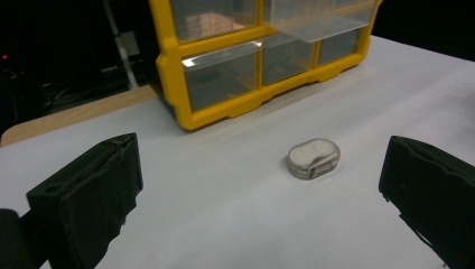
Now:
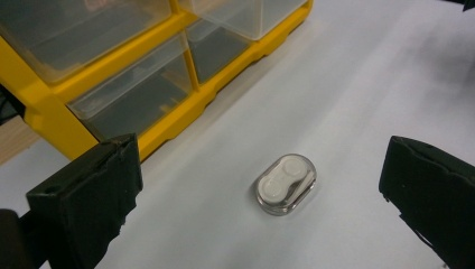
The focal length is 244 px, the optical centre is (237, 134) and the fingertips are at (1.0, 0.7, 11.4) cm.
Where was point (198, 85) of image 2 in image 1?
[261, 86]
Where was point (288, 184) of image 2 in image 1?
[315, 157]
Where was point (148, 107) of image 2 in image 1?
[219, 93]
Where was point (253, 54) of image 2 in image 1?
[308, 76]
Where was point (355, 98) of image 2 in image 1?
[391, 120]
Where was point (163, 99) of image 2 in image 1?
[231, 90]
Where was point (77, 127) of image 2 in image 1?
[181, 75]
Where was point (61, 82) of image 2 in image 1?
[183, 43]
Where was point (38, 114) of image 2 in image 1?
[166, 56]
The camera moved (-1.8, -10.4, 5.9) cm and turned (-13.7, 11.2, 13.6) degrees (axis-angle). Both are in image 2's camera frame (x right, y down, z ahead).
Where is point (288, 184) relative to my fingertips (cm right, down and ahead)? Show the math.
Match in image 1: (315, 157)
Lens distortion: small
Corrected for the turn = (315, 157) rotated by (13.7, -11.2, -13.6) degrees = (262, 86)
Disparity in y = 86 - 184 = -98 px
Pixels from centre = 86 - 134 = -48 px
Depth = (focal length * move down - pixels from centre * move ahead) / disparity = (244 * (-10.4) - (-48) * 5.9) / (-98) = (-2537.6 - (-283.2)) / (-98) = -2254.4 / (-98) = 23.0 cm
Right of the camera = (x - centre x) * depth / focal length = (288 - 237) * 23.0 / 244 = 4.8 cm
Down from the camera = (y - centre y) * depth / focal length = (184 - 134) * 23.0 / 244 = 4.7 cm
Offset = (right, down, depth) - fingertips = (4.8, 4.7, 23.0) - (1.0, 0.7, 11.4) = (3.8, 4.0, 11.6) cm
If I closed now, would that point be between the fingertips? no
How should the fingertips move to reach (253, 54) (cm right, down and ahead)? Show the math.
Match in image 1: (308, 76)
Lens distortion: small
Corrected for the turn = (308, 76) rotated by (13.7, -11.2, -13.6) degrees = (239, 2)
Disparity in y = 2 - 54 = -52 px
Pixels from centre = 2 - 134 = -132 px
Depth = (focal length * move down - pixels from centre * move ahead) / disparity = (244 * (-10.4) - (-132) * 5.9) / (-52) = (-2537.6 - (-778.8)) / (-52) = -1758.8 / (-52) = 33.8 cm
Right of the camera = (x - centre x) * depth / focal length = (253 - 237) * 33.8 / 244 = 2.2 cm
Down from the camera = (y - centre y) * depth / focal length = (54 - 134) * 33.8 / 244 = -11.1 cm
Offset = (right, down, depth) - fingertips = (2.2, -11.1, 33.8) - (1.0, 0.7, 11.4) = (1.2, -11.8, 22.4) cm
If I closed now, would that point be between the fingertips? no
